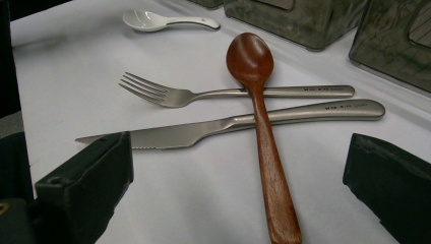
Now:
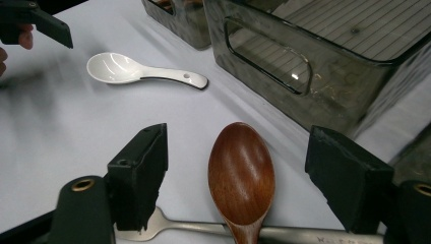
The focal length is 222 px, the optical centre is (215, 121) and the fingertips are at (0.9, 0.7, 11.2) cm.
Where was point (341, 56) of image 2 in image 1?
out of view
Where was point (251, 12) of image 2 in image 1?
out of view
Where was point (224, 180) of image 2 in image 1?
[238, 59]
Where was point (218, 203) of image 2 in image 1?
[233, 73]
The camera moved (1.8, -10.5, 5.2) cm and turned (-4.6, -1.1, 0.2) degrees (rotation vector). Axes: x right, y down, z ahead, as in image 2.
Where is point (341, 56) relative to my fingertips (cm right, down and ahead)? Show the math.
Match in image 1: out of view, so can't triangulate
Estimated depth ≈ 10.4 cm
Right of the camera = (x - centre x) · depth / focal length = (341 - 215) · 10.4 / 222 = 5.9 cm
Down from the camera = (y - centre y) · depth / focal length = (56 - 121) · 10.4 / 222 = -3.0 cm
From the fingertips = (right, down, depth) - fingertips = (5.9, -3.0, 10.4) - (0.9, 0.7, 11.2) = (5.0, -3.7, -0.8) cm
Between the fingers? no
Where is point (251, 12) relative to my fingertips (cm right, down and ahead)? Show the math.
Match in image 1: out of view, so can't triangulate
Estimated depth ≈ 13.8 cm
Right of the camera = (x - centre x) · depth / focal length = (251 - 215) · 13.8 / 222 = 2.2 cm
Down from the camera = (y - centre y) · depth / focal length = (12 - 121) · 13.8 / 222 = -6.8 cm
From the fingertips = (right, down, depth) - fingertips = (2.2, -6.8, 13.8) - (0.9, 0.7, 11.2) = (1.3, -7.5, 2.6) cm
Between the fingers? no
